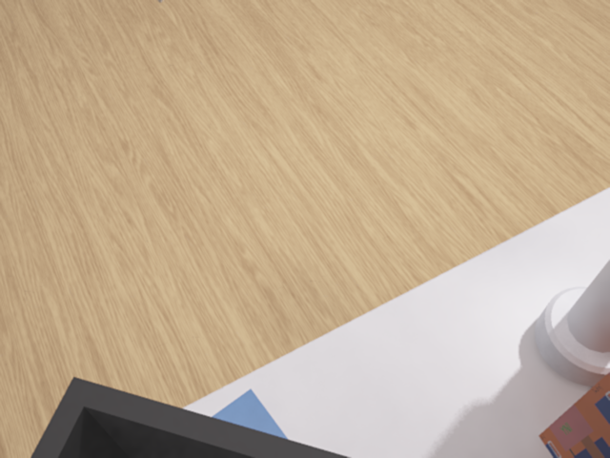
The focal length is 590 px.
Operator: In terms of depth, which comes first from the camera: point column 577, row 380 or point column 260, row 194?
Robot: point column 577, row 380
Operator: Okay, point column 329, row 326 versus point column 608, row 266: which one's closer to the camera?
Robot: point column 608, row 266
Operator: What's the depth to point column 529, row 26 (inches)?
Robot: 79.7
